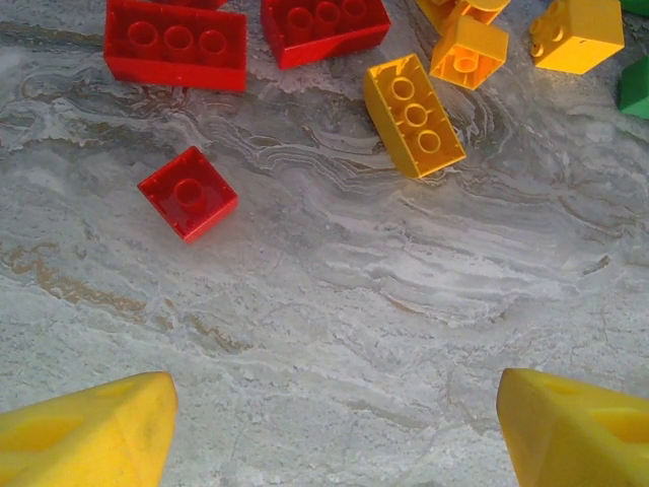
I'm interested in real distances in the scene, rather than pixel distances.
- direct distance pixel (289, 170)–pixel (210, 51): 71 mm.
- pixel (4, 315) compared to pixel (528, 367), nearer: Pixel (4, 315).
- pixel (18, 141) camera distance: 187 mm.
- camera-to-pixel (118, 25) distance: 185 mm.
- Distance (pixel (4, 315), pixel (295, 203)): 143 mm.
- lens-to-pixel (295, 203) distance: 214 mm.
- pixel (210, 51) depth: 200 mm.
